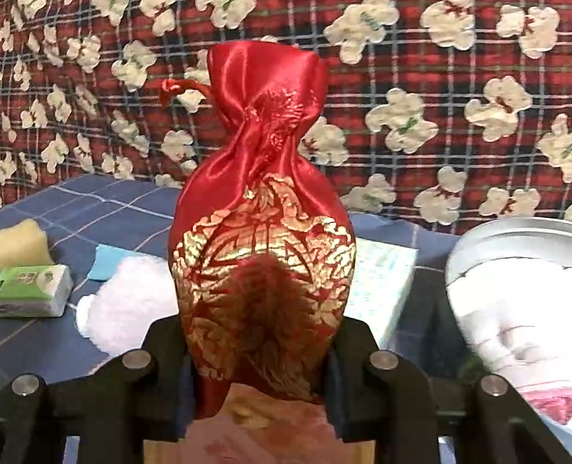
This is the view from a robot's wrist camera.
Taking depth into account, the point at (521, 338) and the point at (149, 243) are 357 millimetres apart.
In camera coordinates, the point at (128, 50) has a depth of 436 millimetres.
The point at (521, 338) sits 192 millimetres from the camera.
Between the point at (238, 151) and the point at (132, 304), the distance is 156 millimetres.
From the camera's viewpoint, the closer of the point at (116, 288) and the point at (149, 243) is the point at (116, 288).
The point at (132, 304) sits 211 millimetres from the camera.
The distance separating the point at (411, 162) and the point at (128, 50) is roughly 396 millimetres.
